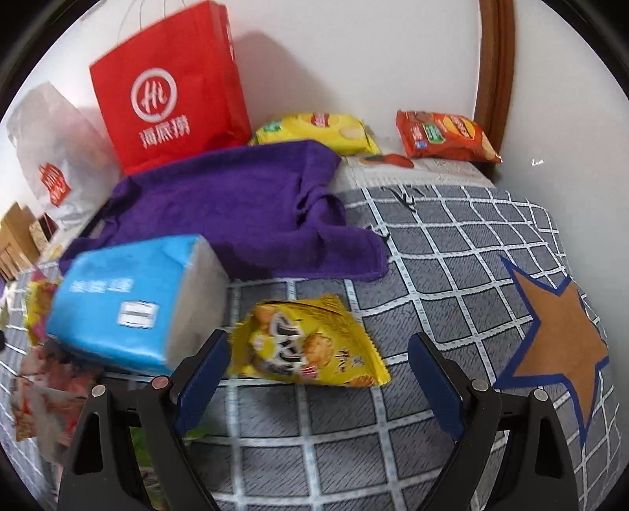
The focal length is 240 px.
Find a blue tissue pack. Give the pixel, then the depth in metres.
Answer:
(130, 303), 0.103 metres

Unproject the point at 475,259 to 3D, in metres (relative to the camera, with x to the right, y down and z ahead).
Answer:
(0.139, -0.007, 0.183)

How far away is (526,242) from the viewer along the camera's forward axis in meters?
0.197

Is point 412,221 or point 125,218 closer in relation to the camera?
point 412,221

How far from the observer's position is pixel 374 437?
0.348 ft

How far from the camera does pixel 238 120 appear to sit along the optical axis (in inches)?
11.50

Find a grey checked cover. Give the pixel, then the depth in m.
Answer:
(452, 252), 0.190 m

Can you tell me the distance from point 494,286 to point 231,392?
8.26 inches

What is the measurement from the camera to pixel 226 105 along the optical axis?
252 millimetres

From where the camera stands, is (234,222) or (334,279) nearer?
(334,279)

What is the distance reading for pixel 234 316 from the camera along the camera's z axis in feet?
0.534

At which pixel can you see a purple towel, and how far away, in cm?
(244,208), 24.3 cm

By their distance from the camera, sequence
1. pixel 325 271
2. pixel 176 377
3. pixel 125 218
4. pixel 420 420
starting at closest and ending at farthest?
pixel 176 377
pixel 420 420
pixel 325 271
pixel 125 218

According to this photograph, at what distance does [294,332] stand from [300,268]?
0.077 m

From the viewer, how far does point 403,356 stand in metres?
0.134

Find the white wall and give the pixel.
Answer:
(354, 51)

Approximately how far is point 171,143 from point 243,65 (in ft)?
0.601

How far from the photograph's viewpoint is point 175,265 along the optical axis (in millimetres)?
120

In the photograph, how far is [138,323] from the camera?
9.7 centimetres

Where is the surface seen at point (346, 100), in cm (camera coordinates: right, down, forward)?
(4.9, -29.8, 35.6)

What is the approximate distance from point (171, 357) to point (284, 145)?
28.5 centimetres

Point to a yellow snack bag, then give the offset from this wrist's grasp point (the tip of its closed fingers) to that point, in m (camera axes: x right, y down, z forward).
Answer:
(307, 342), offset (-0.007, -0.002, -0.023)
